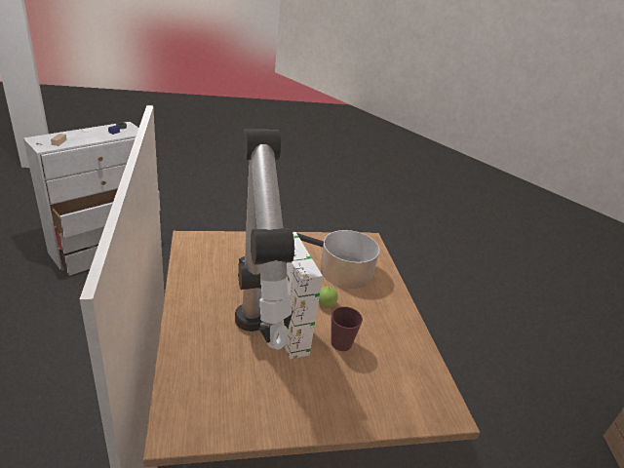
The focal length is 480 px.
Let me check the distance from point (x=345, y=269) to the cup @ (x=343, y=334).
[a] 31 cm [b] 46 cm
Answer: a
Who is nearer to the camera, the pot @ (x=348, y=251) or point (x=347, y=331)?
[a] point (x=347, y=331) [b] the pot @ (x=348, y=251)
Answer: a
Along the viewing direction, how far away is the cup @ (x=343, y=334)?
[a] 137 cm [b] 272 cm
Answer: a
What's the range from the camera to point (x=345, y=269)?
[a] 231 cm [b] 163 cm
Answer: b
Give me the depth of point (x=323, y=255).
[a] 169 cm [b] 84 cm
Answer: a
